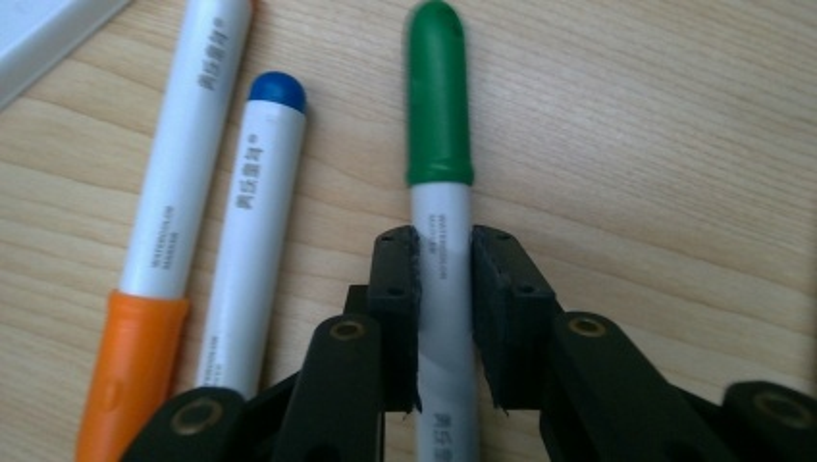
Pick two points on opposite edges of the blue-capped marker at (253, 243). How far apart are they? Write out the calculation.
Real span ≈ 1.5 cm
Opposite edges: (219, 237), (282, 249)
Apparent span = √((282 - 219)² + (249 - 237)²) = 64 px
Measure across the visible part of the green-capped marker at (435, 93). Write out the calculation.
Real span ≈ 1.3 cm
Opposite edges: (407, 93), (467, 93)
Apparent span = 467 - 407 = 60 px
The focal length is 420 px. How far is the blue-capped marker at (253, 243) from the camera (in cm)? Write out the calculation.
Depth = focal length × real span / apparent span = 420 × 1.5 / 64 = 9.8 cm
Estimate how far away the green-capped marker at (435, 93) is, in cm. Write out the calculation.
Depth = focal length × real span / apparent span = 420 × 1.3 / 60 = 9.1 cm
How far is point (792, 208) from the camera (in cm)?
11.2
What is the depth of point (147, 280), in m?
0.100
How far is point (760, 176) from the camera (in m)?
0.113
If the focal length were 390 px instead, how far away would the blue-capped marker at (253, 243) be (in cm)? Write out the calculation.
Depth = focal length × real span / apparent span = 390 × 1.5 / 64 = 9.1 cm
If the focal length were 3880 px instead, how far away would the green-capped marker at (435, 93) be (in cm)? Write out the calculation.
Depth = focal length × real span / apparent span = 3880 × 1.3 / 60 = 84.1 cm
